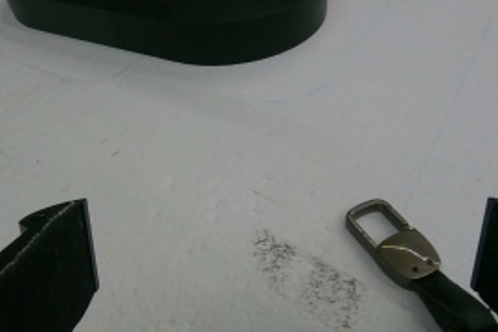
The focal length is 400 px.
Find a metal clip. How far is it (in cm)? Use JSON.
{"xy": [405, 254], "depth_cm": 15.7}
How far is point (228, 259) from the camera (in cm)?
17.1
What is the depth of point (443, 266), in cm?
16.0
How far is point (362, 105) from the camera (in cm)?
23.0
